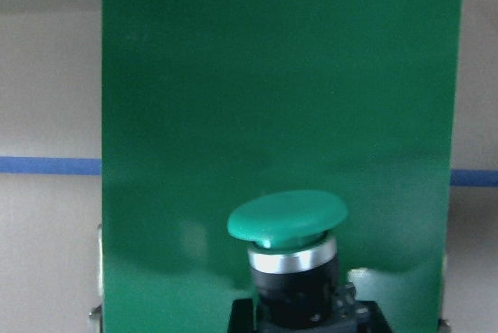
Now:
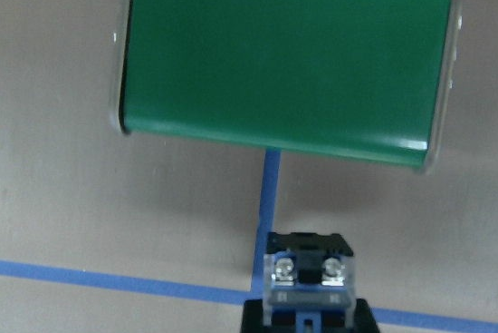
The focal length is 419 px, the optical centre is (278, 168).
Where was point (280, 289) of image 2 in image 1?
moved
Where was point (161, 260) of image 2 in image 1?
out of view
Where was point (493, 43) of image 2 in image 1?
[487, 267]
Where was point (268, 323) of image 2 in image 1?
on the gripper
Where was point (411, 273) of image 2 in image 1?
out of view
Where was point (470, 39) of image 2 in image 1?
[462, 266]
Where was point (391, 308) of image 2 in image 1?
out of view
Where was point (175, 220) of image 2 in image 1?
out of view
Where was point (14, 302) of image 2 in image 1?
out of view
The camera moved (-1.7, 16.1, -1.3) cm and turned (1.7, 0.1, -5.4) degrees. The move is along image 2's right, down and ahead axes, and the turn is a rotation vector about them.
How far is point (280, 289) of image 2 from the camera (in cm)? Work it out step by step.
In image 1: it moved, so can't triangulate
Depth by eye ~ 15.1 cm
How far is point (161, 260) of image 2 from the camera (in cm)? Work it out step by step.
In image 1: out of view, so can't triangulate
Depth by eye ~ 28.0 cm
